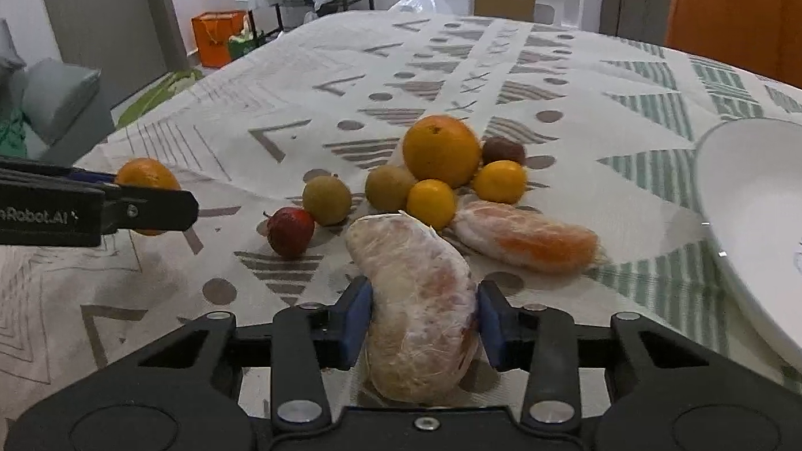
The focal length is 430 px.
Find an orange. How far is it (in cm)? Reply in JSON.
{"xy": [441, 148], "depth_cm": 22.6}
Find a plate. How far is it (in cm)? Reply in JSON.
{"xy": [787, 197], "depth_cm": 20.2}
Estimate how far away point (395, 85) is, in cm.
34.1
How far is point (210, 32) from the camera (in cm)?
219.3
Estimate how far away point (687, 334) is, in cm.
15.4
